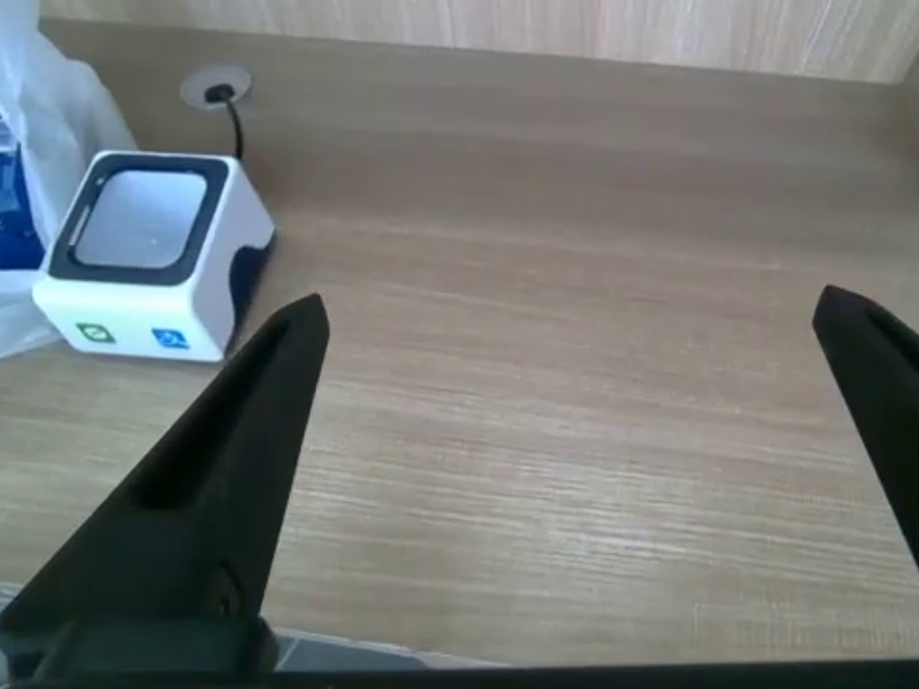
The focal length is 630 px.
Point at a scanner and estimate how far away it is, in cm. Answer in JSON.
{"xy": [150, 249], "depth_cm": 35.2}
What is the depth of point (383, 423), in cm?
36.1
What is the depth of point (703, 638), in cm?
30.4
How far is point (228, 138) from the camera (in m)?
0.487
